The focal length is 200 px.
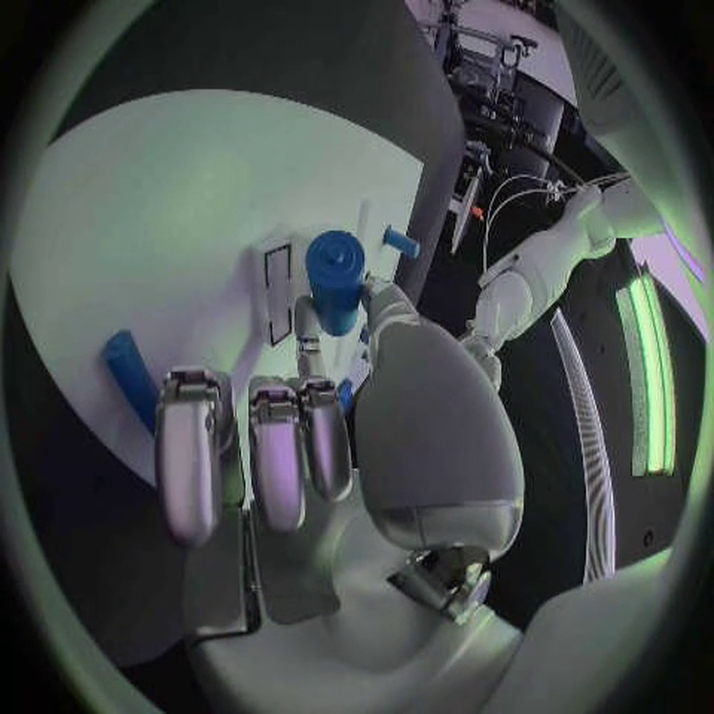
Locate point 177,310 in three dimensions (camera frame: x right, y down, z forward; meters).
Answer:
(-0.083, -0.018, 0.073)

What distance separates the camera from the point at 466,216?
122.1 centimetres

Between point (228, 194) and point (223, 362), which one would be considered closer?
point (228, 194)

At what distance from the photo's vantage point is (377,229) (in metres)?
0.20

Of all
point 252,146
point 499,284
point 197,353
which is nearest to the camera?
point 252,146

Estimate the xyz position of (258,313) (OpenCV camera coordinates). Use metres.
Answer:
(-0.061, -0.023, 0.120)

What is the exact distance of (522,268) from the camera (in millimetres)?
263

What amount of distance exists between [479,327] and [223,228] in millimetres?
357

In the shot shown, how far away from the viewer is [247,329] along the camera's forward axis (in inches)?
4.68

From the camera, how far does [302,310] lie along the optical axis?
126 mm

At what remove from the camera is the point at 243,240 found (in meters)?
0.09

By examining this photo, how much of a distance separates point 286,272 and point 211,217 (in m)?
0.05

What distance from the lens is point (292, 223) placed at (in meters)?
0.11

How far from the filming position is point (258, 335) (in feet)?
0.42

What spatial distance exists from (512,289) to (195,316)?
0.40m

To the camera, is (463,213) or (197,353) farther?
(463,213)

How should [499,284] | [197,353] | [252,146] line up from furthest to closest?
[499,284] > [197,353] > [252,146]

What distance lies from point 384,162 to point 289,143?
0.378ft

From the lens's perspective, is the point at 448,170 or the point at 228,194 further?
the point at 448,170

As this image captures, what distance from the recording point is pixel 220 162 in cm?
6.0

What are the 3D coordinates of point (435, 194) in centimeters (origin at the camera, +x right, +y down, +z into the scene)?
(17.4, -27.2, 34.4)

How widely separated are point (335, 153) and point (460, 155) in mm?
547

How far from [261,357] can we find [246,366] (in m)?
0.01
